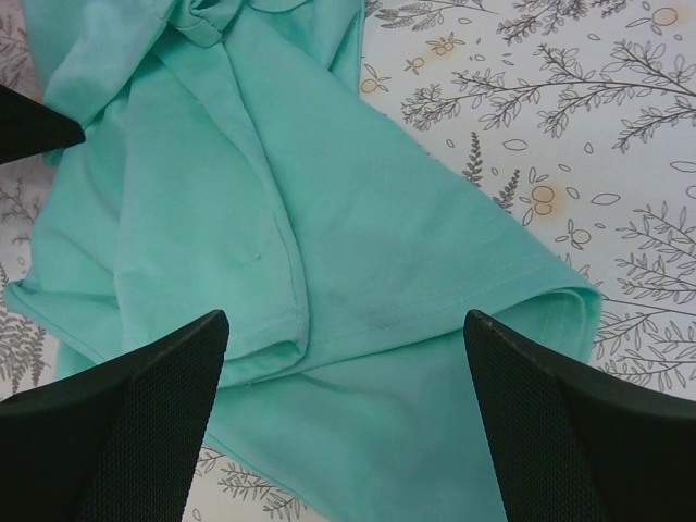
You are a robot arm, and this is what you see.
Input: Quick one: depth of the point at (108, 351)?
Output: The depth is 22.2 cm.
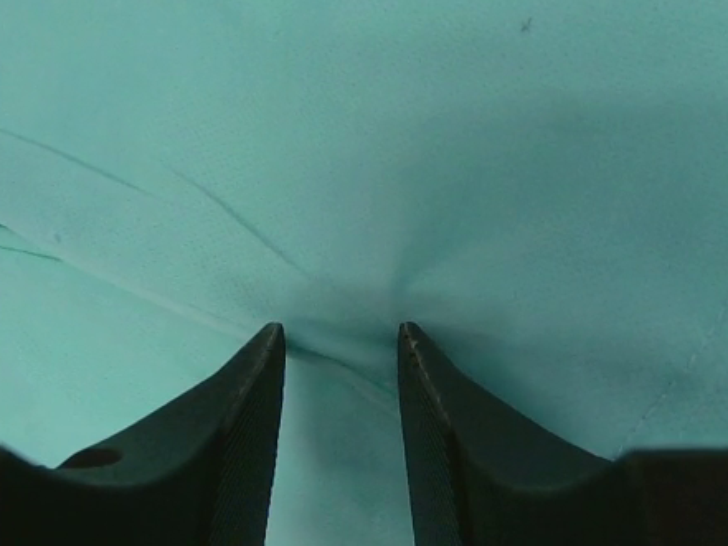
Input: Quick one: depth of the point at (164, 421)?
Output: The depth is 8.8 cm.
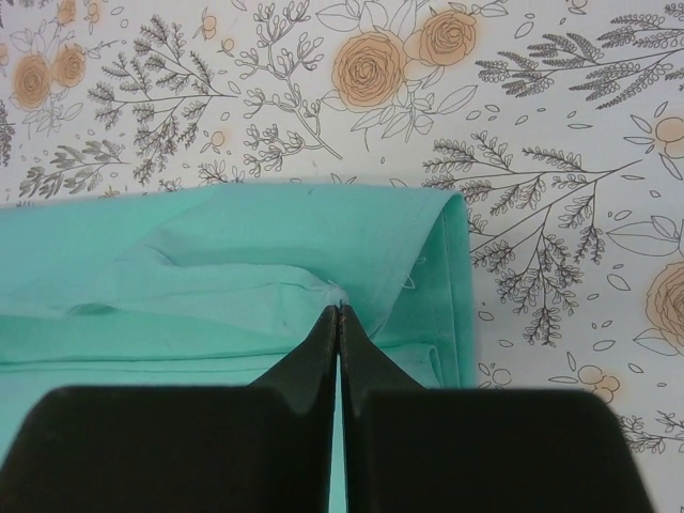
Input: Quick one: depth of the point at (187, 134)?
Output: The depth is 25.6 cm.
